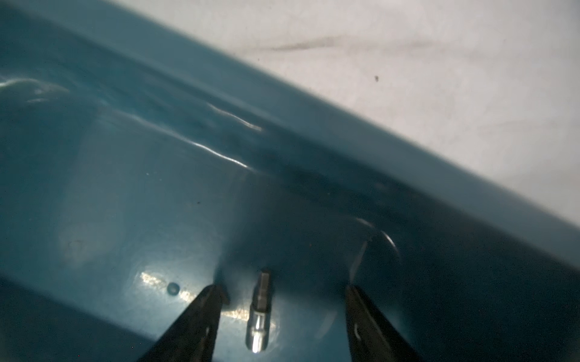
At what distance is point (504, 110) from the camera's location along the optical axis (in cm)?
9.2

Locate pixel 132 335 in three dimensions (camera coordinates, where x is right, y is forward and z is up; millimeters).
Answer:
(-72, 97, -69)

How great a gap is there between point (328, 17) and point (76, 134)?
118mm

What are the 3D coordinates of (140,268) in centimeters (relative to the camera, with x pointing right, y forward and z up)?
(-6.7, 9.4, -3.8)

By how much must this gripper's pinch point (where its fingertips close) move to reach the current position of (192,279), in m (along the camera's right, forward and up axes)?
(-0.044, 0.000, 0.007)

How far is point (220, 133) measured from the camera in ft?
0.292

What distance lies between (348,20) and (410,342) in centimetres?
14.1

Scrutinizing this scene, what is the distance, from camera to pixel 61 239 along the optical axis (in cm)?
9.2

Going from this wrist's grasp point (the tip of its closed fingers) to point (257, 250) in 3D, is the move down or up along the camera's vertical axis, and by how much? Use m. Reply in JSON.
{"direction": "up", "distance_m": 0.020}

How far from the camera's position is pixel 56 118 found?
0.087m

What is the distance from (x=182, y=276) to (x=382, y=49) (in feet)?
0.432

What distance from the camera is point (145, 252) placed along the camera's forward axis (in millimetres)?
93

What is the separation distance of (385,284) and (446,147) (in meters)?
0.066

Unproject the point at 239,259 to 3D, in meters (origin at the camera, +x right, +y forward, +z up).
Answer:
(-0.021, 0.095, -0.034)

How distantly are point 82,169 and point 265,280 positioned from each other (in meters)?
0.094

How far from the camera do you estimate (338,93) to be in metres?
0.090

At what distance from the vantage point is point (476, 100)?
0.299 feet

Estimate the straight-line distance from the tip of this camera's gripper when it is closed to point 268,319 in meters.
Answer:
0.015

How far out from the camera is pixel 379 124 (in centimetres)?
9.1

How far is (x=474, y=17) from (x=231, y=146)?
118 mm

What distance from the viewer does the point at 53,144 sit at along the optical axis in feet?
0.288

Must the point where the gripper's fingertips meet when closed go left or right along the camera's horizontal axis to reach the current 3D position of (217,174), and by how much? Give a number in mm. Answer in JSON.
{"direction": "left", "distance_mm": 31}
